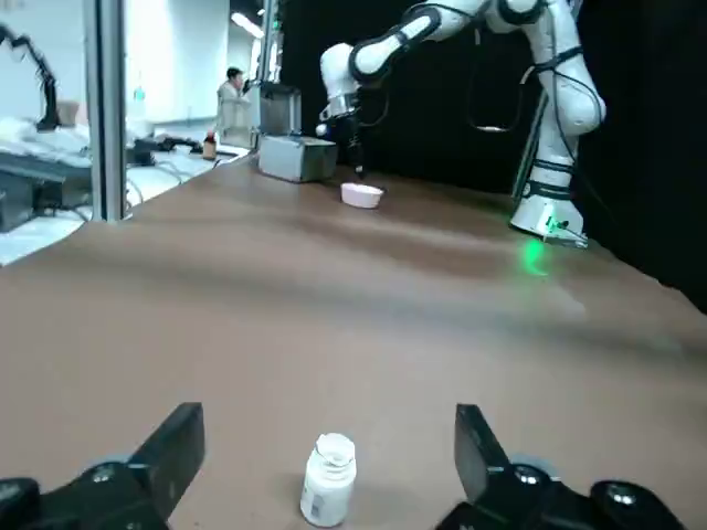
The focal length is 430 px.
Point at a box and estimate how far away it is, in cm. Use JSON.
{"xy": [295, 159], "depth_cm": 132.3}
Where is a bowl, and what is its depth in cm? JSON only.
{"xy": [359, 195], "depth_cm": 117.1}
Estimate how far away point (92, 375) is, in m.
0.384
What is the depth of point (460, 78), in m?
1.720
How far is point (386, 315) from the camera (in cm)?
59.8
